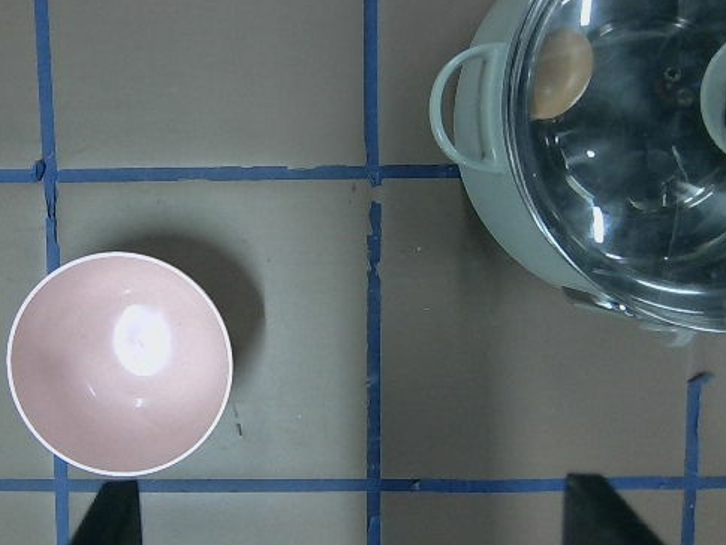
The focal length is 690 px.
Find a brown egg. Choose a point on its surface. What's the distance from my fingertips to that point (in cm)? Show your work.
Where the fingertips would meet: pixel (346, 495), depth: about 16.0 cm
Brown egg: pixel (566, 57), depth: about 42.8 cm
Forward = object depth - fingertip depth = 42.8 - 16.0 = 26.8 cm
Right of the fingertips: about 15.6 cm
Down from the fingertips: about -17.4 cm
Total distance = sqrt(forward^2 + right^2 + down^2) = sqrt(26.8^2 + 15.6^2 + (-17.4)^2) = 35.6 cm
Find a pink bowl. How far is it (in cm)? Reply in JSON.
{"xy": [117, 349], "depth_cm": 51.6}
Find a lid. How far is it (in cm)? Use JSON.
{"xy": [645, 187], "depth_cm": 46.1}
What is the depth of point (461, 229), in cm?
51.2
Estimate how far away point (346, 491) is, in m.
0.532
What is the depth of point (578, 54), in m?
0.430
